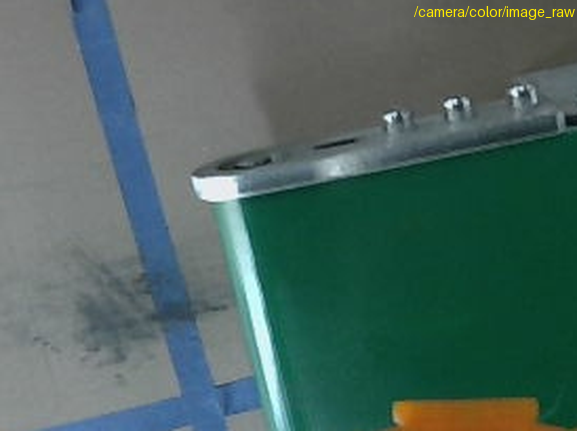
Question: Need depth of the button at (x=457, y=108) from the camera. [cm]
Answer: 21.6

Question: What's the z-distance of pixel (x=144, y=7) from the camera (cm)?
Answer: 27.4

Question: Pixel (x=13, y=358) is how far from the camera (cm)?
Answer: 30.1

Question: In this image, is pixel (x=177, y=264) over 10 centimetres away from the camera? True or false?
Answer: true

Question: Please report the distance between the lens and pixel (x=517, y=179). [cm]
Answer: 20.9

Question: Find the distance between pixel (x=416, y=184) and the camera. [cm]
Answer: 21.0

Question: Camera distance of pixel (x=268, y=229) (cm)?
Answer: 21.4

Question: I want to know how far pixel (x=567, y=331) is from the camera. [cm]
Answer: 21.7

